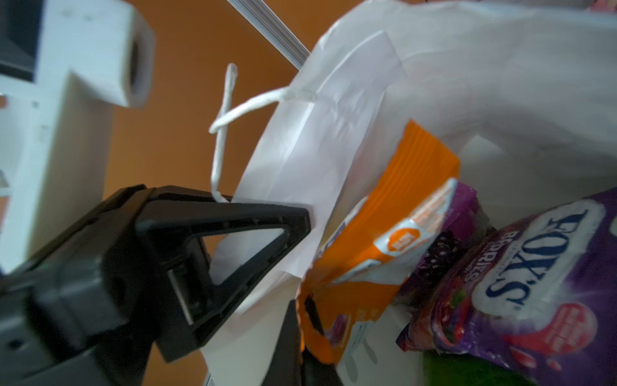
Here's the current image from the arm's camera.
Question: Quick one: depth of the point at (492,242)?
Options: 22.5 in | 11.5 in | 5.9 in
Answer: 5.9 in

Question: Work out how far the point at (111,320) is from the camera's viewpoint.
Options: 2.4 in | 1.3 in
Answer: 2.4 in

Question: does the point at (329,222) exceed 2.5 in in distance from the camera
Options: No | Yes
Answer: Yes

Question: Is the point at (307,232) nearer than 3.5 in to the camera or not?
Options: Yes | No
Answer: No

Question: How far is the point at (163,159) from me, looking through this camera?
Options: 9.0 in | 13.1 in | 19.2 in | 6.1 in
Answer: 19.2 in

